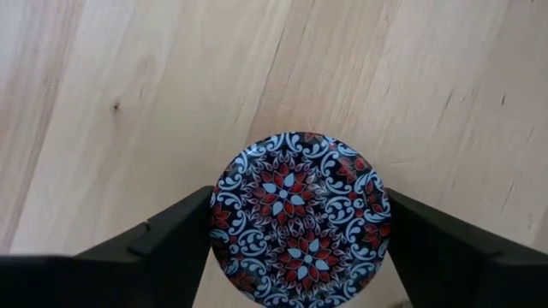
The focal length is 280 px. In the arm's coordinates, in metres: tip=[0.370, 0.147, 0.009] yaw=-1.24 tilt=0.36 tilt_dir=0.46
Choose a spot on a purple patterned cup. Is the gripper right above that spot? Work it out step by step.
Purple patterned cup: at (300, 217)
Going straight down, the gripper lands at: (300, 200)
Error right in the picture ≈ 0.000 m
Error up in the picture ≈ -0.002 m
Picture right, in the arm's axes = (cos(yaw), sin(yaw)) = (cos(-1.24), sin(-1.24)) = (0.325, -0.946)
Picture up, in the arm's axes = (-sin(yaw), cos(yaw)) = (0.946, 0.325)
Move = error right · picture right + error up · picture up = 0.000 · (0.325, -0.946) + (-0.002) · (0.946, 0.325) = (-0.002, -0.001) m
Target = tip + move = (0.370, 0.147) + (-0.002, -0.001) = (0.368, 0.146) m
Distance to move = √((-0.002)² + (-0.001)²) = 0.002 m
Lined up (within 0.02 m)? 0.002 < 0.02, so yes
